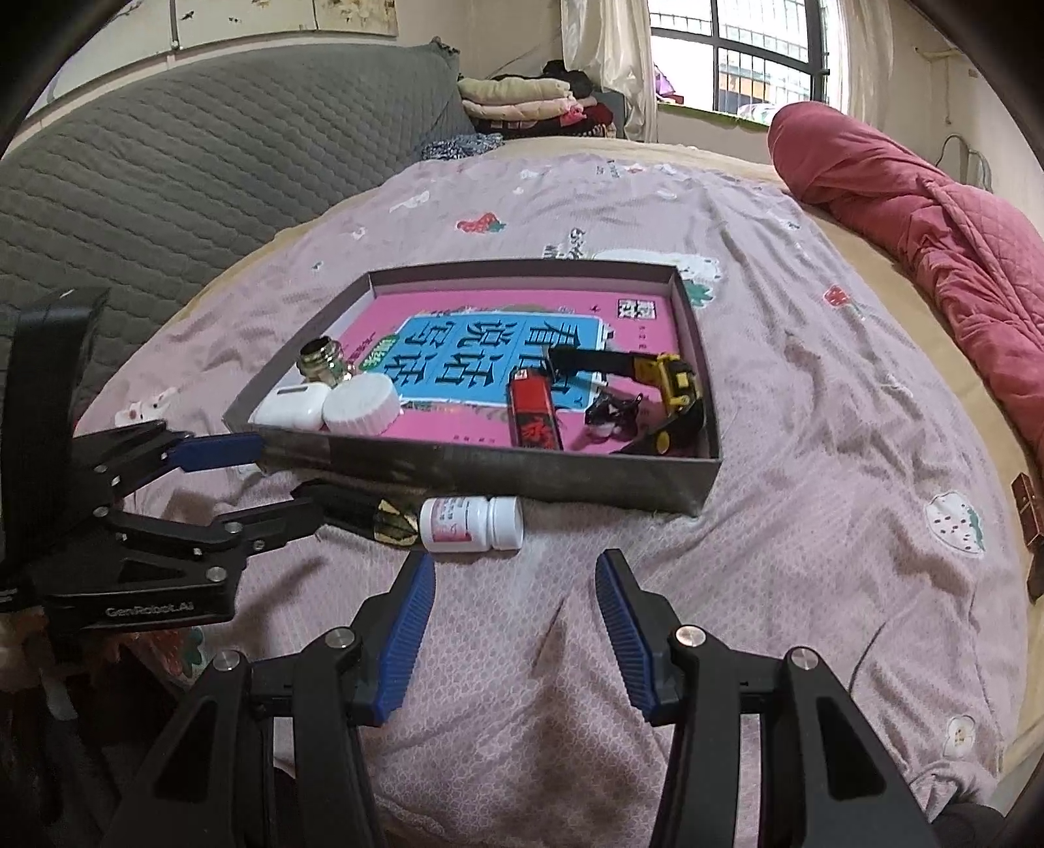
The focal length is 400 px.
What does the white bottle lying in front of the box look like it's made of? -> Plastic
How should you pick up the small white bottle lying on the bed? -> Grip it gently around its body.
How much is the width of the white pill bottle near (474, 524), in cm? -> 2.7
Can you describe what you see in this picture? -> Black gripper arms with blue pads reach over a bed with a patterned pink sheet, where a shallow box holds several small objects and a white bottle lies in front of it.
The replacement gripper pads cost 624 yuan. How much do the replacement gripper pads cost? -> The replacement gripper pads cost 624 yuan.
